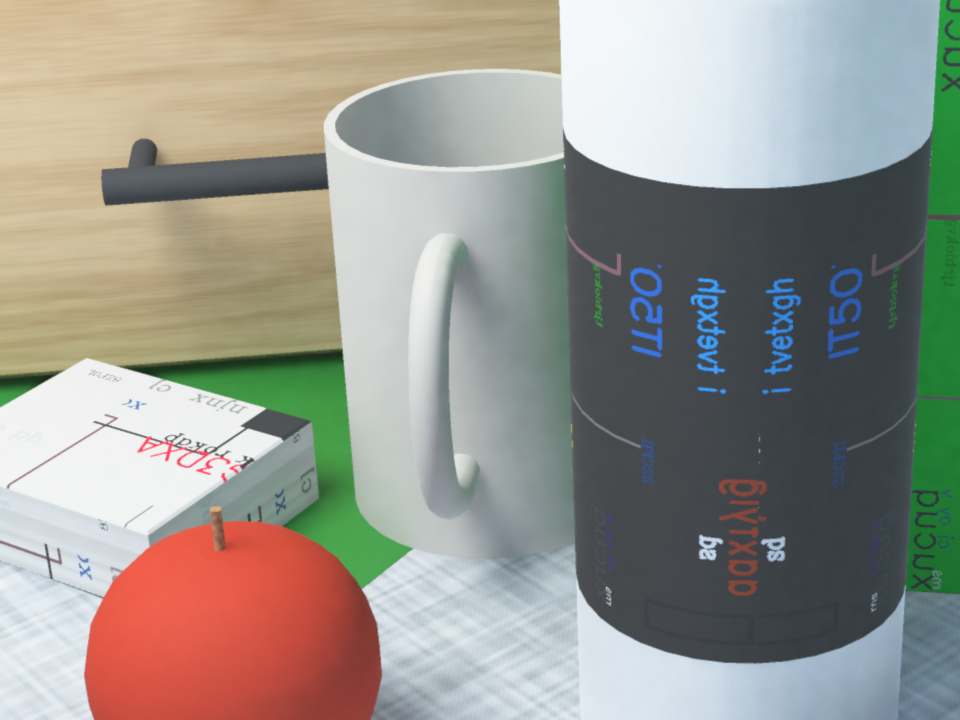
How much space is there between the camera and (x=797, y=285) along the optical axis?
38.6 centimetres

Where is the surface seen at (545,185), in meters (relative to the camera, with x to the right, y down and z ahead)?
(0.017, -0.044, 0.498)

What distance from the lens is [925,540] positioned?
0.51 m

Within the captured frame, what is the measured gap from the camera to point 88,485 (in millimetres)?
535

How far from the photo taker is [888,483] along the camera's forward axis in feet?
1.38

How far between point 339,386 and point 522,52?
0.404ft

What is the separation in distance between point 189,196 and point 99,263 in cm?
5.9

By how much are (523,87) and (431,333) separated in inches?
4.42

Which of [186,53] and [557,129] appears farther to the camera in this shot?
[186,53]

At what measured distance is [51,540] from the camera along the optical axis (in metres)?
0.54

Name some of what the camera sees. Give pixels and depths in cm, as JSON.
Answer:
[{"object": "box", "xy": [137, 469], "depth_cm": 54.2}]

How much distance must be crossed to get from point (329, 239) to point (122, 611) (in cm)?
22.5

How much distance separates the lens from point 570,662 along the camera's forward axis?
0.50m

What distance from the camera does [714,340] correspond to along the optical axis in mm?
393

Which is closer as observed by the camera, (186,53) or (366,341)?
(366,341)

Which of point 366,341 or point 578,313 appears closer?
point 578,313

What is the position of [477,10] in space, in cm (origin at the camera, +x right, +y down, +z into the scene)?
(-0.1, -10.7, 60.3)

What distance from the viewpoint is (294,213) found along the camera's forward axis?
62.8 centimetres
